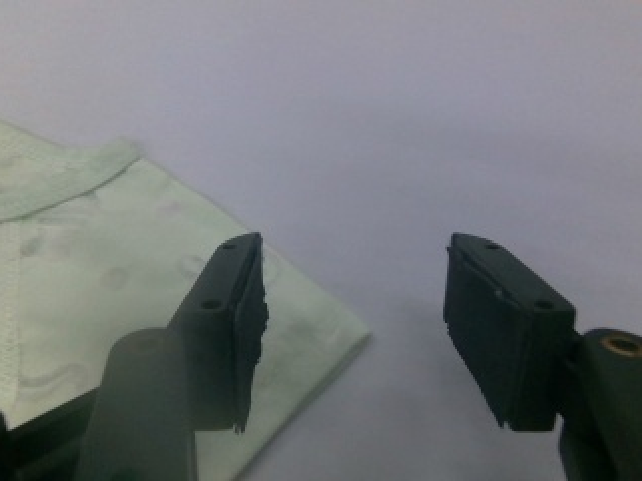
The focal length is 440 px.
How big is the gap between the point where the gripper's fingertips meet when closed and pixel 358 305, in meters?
0.019

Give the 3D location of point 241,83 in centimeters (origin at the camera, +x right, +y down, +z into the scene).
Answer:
(-3.3, -6.5, 17.8)

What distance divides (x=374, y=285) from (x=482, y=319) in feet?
0.165

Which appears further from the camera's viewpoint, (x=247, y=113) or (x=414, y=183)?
(x=247, y=113)

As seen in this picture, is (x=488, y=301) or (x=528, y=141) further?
(x=528, y=141)

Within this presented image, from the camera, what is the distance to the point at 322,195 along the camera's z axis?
0.147 meters

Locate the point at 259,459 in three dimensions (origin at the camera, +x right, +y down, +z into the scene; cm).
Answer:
(-1.5, 5.5, 10.8)

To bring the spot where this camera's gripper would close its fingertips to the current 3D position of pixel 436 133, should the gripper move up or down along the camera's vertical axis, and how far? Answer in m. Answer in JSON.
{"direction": "up", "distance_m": 0.045}

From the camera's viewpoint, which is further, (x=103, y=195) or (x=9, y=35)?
(x=9, y=35)

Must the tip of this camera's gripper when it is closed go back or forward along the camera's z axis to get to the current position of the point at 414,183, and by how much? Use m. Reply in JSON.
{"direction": "forward", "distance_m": 0.035}

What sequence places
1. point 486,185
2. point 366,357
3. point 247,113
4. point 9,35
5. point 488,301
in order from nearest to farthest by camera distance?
point 488,301 → point 366,357 → point 486,185 → point 247,113 → point 9,35

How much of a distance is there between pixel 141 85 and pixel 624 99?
0.189 m

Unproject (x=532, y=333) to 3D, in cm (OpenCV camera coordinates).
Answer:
(3.3, 1.5, 6.8)

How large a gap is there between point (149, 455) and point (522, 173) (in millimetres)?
138

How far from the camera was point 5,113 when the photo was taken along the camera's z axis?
0.181 meters

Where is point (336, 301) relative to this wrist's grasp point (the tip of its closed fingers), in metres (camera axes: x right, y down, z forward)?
(-0.003, 0.011, 0.015)

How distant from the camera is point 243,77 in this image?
0.180 meters

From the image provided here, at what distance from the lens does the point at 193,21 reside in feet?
0.667

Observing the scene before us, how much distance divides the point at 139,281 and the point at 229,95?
0.281 ft

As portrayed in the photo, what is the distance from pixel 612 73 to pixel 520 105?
0.040 m

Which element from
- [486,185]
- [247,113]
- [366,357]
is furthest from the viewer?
[247,113]

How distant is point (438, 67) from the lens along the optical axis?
0.175m

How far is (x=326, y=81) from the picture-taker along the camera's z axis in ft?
0.576

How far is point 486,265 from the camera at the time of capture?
8.3 cm

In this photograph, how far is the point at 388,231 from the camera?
13.9 centimetres

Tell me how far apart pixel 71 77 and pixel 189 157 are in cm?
7.9

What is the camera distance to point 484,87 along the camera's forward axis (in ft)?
0.548
